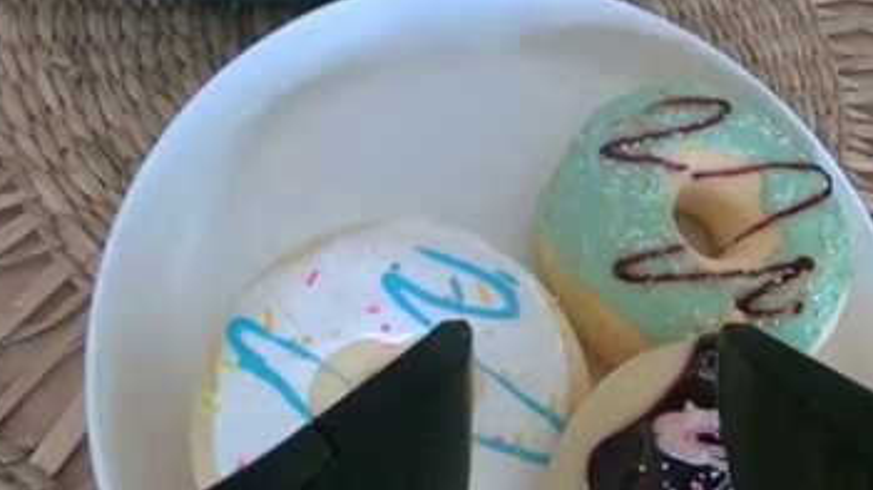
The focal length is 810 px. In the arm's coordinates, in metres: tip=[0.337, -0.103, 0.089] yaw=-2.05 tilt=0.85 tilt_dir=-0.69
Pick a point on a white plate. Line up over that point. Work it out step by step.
White plate: pixel (401, 108)
Going straight down, the gripper lands at: (506, 464)
Gap right in the picture ≈ -0.025 m
Gap up in the picture ≈ 0.098 m
Picture right, in the arm's axes = (cos(yaw), sin(yaw)) = (cos(-2.05), sin(-2.05)) = (-0.461, -0.887)
Picture up, in the arm's axes = (-sin(yaw), cos(yaw)) = (0.887, -0.461)
Move = gap right · picture right + gap up · picture up = -0.025 · (-0.461, -0.887) + 0.098 · (0.887, -0.461) = (0.098, -0.023) m
Goal = tip + move = (0.337, -0.103) + (0.098, -0.023) = (0.435, -0.126) m
Length of the move = √(0.098² + (-0.023)²) = 0.101 m
Lined up to begin with (within 0.02 m)? 0.101 ≥ 0.02, so no
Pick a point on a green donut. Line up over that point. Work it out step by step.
Green donut: pixel (682, 147)
Going straight down, the gripper lands at: (506, 464)
Gap right in the picture ≈ 0.044 m
Gap up in the picture ≈ 0.080 m
Picture right, in the arm's axes = (cos(yaw), sin(yaw)) = (cos(-2.05), sin(-2.05)) = (-0.461, -0.887)
Picture up, in the arm's axes = (-sin(yaw), cos(yaw)) = (0.887, -0.461)
Move = gap right · picture right + gap up · picture up = 0.044 · (-0.461, -0.887) + 0.080 · (0.887, -0.461) = (0.051, -0.076) m
Goal = tip + move = (0.337, -0.103) + (0.051, -0.076) = (0.388, -0.179) m
Length of the move = √(0.051² + (-0.076)²) = 0.092 m
Lined up to begin with (within 0.02 m)? 0.092 ≥ 0.02, so no
